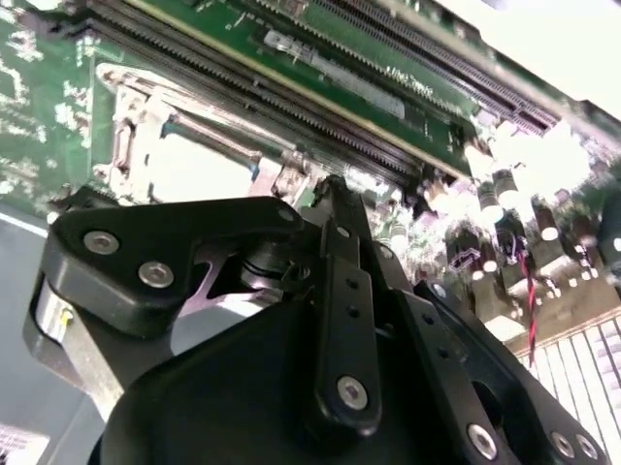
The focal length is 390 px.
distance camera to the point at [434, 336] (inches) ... 3.4
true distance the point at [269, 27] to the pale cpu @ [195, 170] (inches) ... 2.8
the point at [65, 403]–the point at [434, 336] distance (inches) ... 7.3
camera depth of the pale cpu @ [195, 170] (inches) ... 6.6
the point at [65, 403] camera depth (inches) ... 7.2
